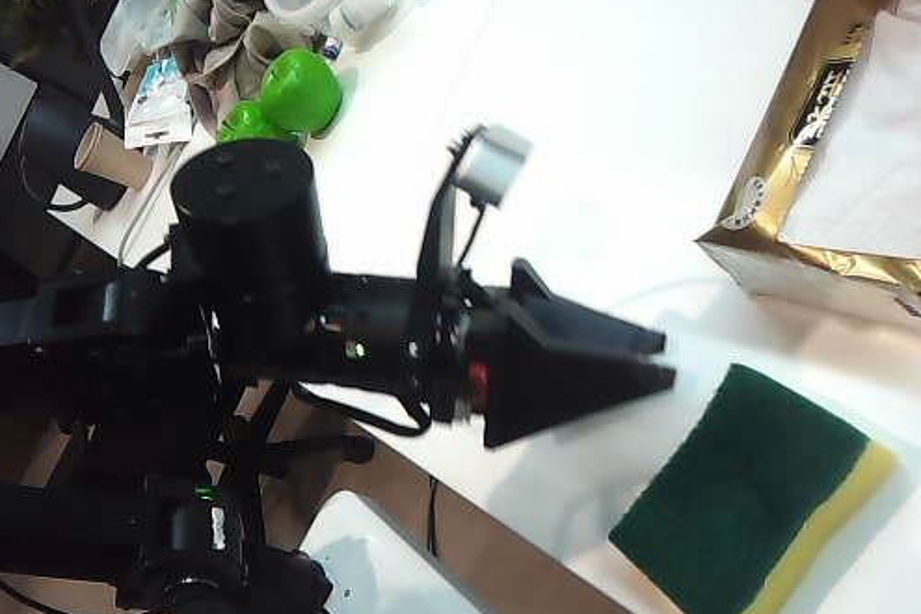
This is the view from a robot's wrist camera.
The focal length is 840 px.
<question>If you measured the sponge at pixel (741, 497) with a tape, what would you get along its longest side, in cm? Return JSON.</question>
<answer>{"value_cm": 10.3}</answer>
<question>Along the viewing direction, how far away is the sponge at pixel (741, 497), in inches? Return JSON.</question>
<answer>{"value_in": 14.3}</answer>
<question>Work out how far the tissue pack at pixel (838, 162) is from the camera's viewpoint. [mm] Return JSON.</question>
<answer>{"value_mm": 339}</answer>
